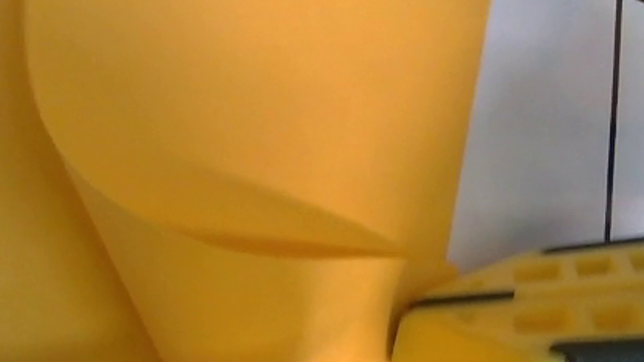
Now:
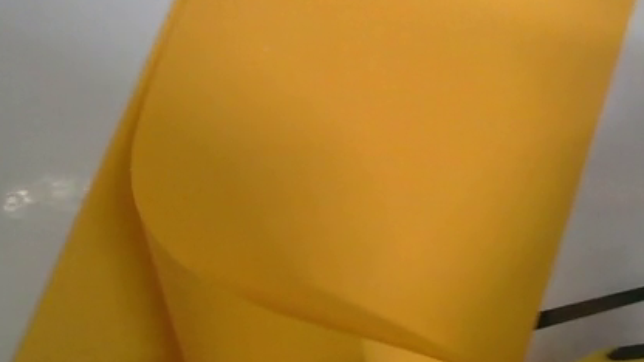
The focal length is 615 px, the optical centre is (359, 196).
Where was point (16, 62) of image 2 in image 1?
out of view
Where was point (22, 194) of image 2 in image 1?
out of view
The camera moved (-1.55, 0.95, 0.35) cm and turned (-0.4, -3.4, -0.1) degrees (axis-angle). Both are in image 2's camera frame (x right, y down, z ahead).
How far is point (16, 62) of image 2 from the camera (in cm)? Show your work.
Match in image 1: out of view, so can't triangulate
Depth by eye ≈ 6.8 cm
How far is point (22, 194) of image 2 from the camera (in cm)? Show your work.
Match in image 1: out of view, so can't triangulate
Depth by eye ≈ 7.0 cm
